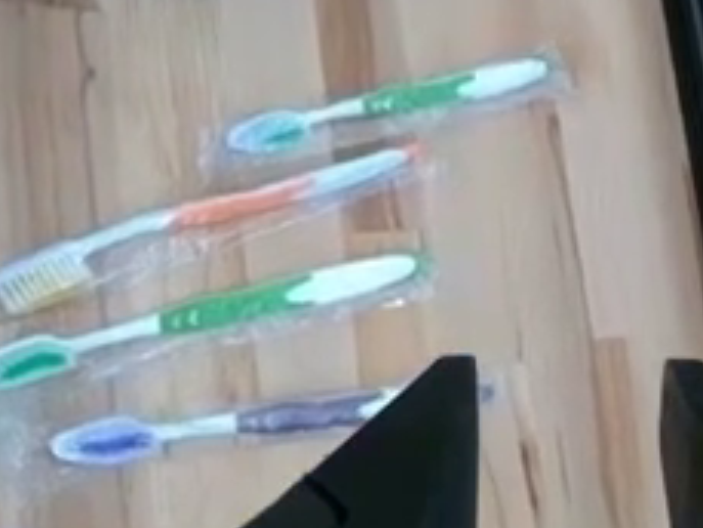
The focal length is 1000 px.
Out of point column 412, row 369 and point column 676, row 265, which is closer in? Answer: Point column 412, row 369.
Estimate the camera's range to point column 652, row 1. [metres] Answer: About 0.537 m.
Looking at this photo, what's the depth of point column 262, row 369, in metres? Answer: About 0.381 m.
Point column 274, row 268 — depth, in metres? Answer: About 0.391 m.
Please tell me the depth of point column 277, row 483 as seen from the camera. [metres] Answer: About 0.376 m.
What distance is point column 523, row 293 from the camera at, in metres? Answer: About 0.453 m.
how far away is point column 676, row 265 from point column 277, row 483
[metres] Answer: About 0.251 m.
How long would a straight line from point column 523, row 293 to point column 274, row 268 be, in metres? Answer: About 0.125 m.
